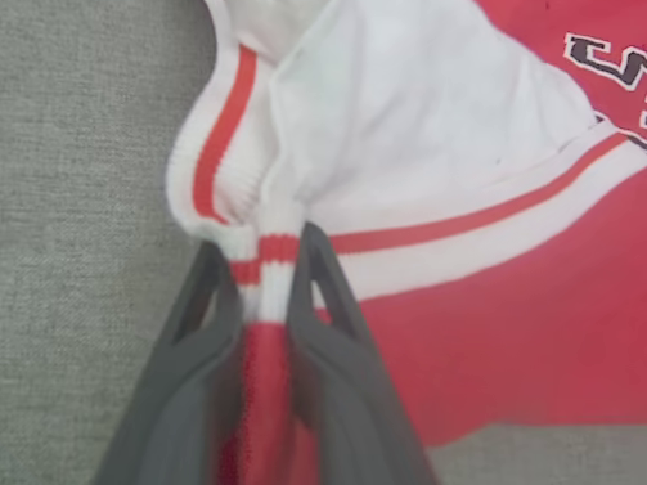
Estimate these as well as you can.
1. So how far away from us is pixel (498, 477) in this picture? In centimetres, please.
~19.3 cm
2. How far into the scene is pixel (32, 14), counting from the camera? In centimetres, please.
~18.7 cm
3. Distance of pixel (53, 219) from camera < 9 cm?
No
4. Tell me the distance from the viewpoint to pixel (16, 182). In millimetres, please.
~169 mm
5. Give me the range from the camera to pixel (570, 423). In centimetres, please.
~20.4 cm
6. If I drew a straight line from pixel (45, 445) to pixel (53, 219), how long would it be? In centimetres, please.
~5.8 cm
